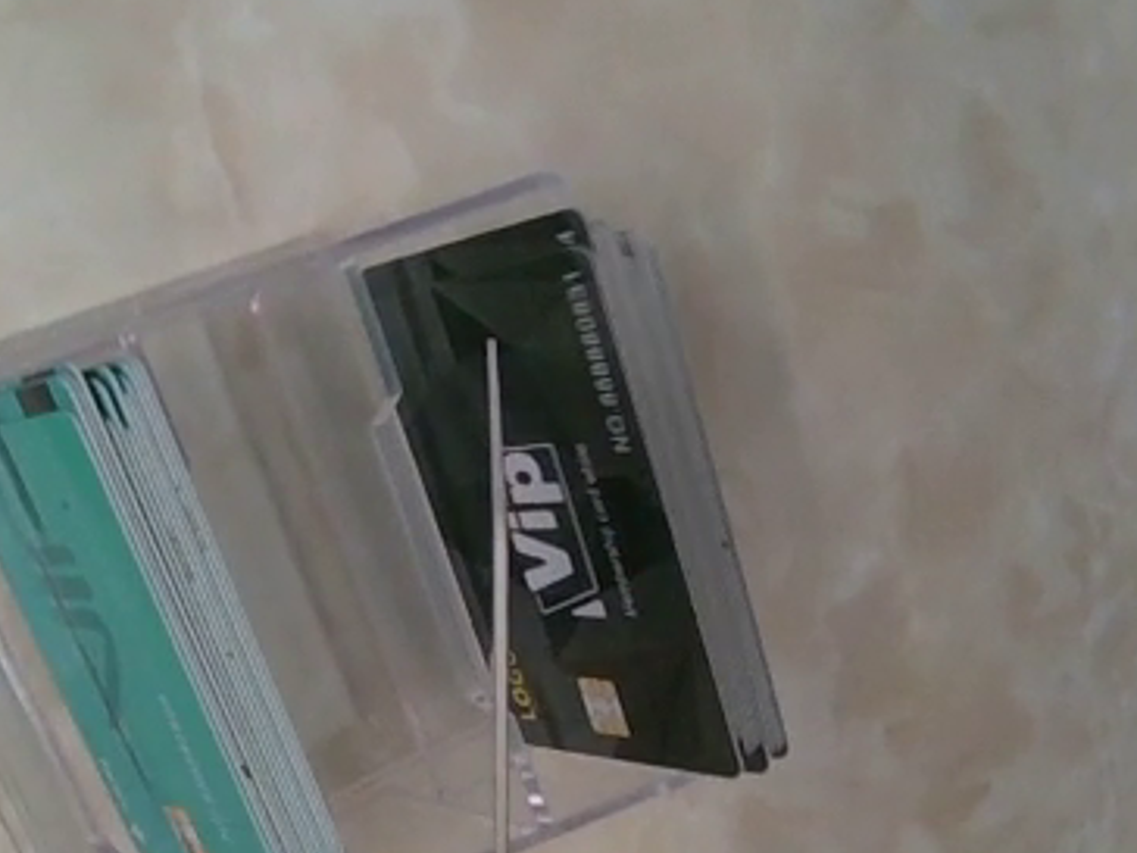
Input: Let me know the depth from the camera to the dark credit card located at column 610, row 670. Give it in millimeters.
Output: 202 mm.
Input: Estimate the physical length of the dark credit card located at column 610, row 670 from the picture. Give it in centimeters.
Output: 8.9 cm.
